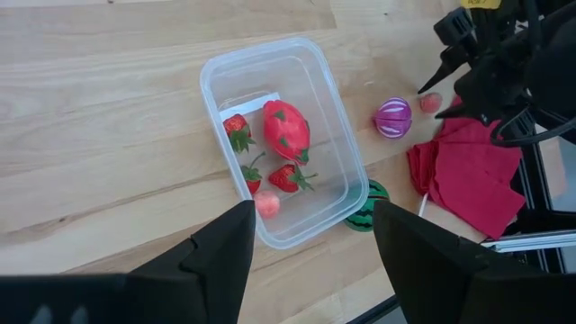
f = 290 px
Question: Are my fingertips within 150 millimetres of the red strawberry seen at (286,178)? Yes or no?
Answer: no

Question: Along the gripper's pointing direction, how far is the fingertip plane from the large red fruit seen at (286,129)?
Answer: 196 millimetres

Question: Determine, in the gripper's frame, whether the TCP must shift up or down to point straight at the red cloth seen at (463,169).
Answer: down

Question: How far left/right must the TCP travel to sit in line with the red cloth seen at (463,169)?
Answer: right: 251 millimetres

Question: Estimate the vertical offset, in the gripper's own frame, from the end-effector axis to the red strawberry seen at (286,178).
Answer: down: 65 millimetres

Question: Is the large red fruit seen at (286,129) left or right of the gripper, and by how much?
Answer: left: 15 millimetres

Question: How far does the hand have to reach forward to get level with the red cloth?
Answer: 315 millimetres

